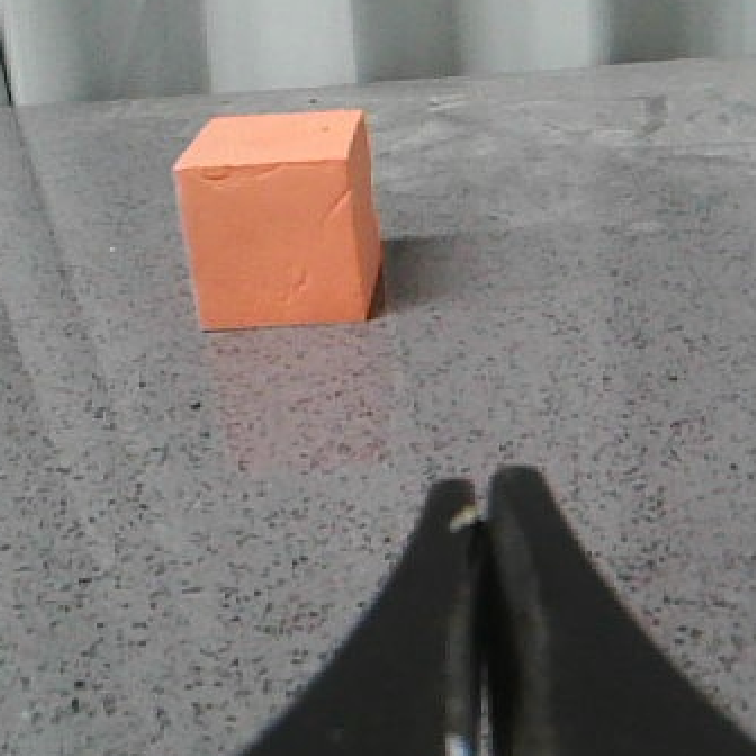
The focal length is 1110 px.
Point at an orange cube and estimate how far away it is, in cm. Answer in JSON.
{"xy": [275, 190], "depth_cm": 37.7}
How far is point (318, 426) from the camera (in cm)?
33.0
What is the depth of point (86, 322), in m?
0.41
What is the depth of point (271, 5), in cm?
72.3
